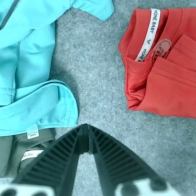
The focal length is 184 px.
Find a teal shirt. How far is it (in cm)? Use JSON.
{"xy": [9, 61], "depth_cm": 21.9}
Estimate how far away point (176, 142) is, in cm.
25.6
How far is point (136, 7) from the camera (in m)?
0.23
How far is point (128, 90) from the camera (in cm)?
23.8
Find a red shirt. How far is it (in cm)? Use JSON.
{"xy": [189, 81], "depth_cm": 23.9}
